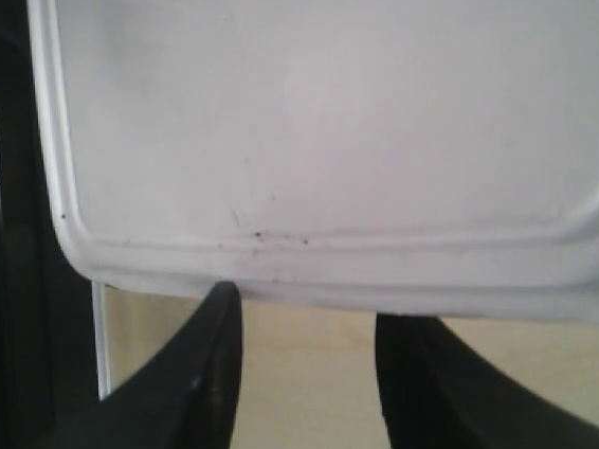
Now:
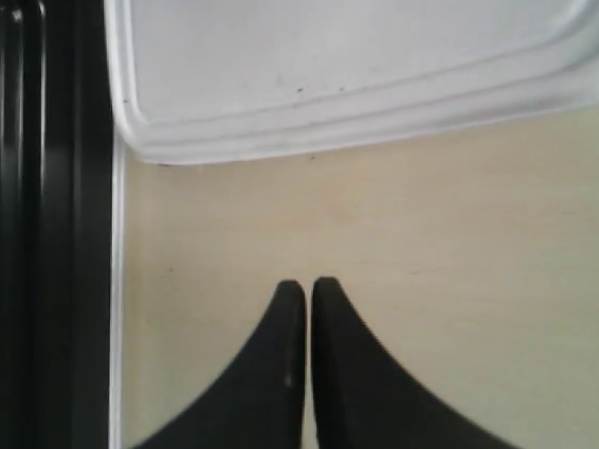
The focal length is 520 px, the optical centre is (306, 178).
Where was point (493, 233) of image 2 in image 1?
[538, 381]
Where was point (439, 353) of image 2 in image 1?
out of view
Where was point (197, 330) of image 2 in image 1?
out of view
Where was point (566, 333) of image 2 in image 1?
out of view
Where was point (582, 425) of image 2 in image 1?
out of view
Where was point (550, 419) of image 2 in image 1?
out of view
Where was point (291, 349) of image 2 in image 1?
on the gripper
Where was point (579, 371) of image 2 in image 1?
out of view
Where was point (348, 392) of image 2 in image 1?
on the gripper
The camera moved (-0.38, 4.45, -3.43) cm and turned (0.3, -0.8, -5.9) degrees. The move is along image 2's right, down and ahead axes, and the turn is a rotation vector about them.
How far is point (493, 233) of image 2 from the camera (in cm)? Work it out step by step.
Same point in image 1: (538, 381)
Lens distortion: small
Corrected for the turn = (538, 381) rotated by (-0.3, 0.8, 5.9) degrees = (525, 409)
Disparity in y = 409 - 233 = 176 px
Pixels from centre = 409 - 178 = 231 px
Depth = (focal length × move down - pixels from centre × move ahead) / disparity = (520 × 4.45 - 231 × (-3.43)) / 176 = (2314 - (-792.33)) / 176 = 3106.33 / 176 = 17.6 cm
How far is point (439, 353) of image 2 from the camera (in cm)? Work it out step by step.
Same point in image 1: out of view, so can't triangulate
Estimated depth ≈ 19.0 cm
